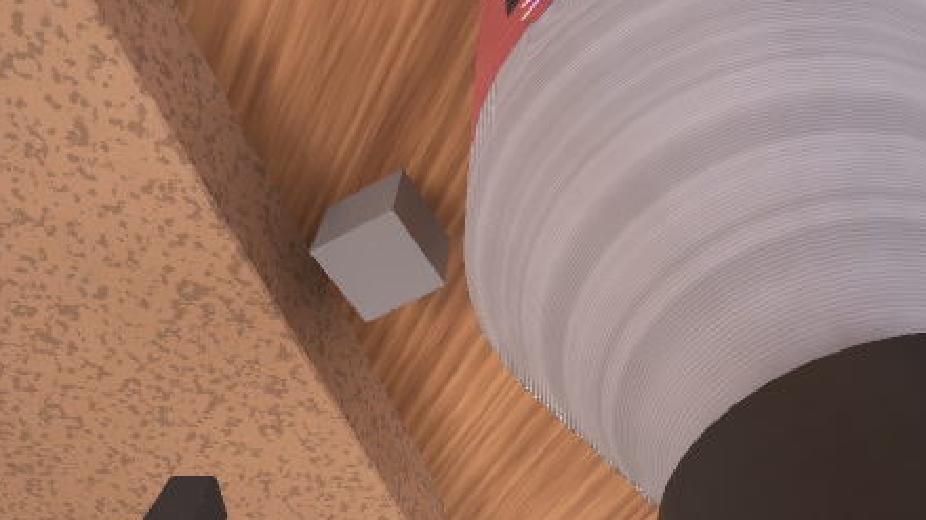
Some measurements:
Straight-line range from the fingertips to the bottle: 94 millimeters.
Moving straight along its axis, the tool tip reaches the level of the block at (384, 247) after 64 millimeters.
Relative to the gripper, the spot at pixel (354, 127) is on the left.
